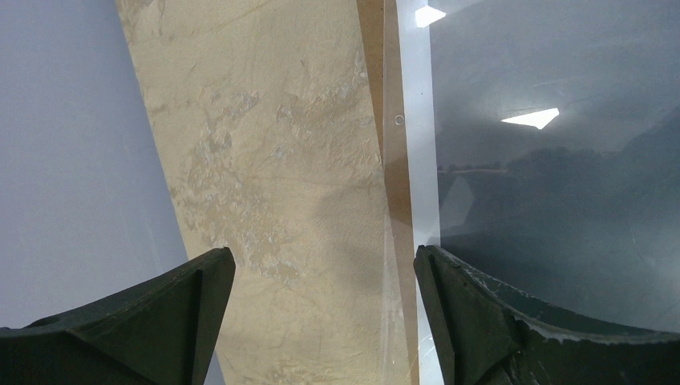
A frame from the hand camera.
Q1. What distance is the point at column 120, row 216 from the camera at? A rough figure will do.
A1. Estimated at 11 inches.

Q2. Length of the straight line joining the point at column 213, row 54 and the point at column 159, row 220? A rough figure will do.
A2. Roughly 6 inches in a straight line.

Q3. Which is closest to the camera between the point at column 214, row 64 and the point at column 159, row 220?
A3. That would be the point at column 214, row 64.

Q4. What depth does the camera see the point at column 459, row 149 at? A rough figure will do.
A4. Depth: 5 inches.

Q5. Distance of the point at column 303, row 279 relative to the point at column 120, row 216? A rough figure will do.
A5. Best guess: 7 inches.

Q6. Distance of the point at column 263, row 183 relative to the point at column 214, row 64? A rough figure will do.
A6. approx 3 inches

Q7. please estimate depth for the point at column 303, row 279
A rough figure will do.
A7. Depth: 8 inches.

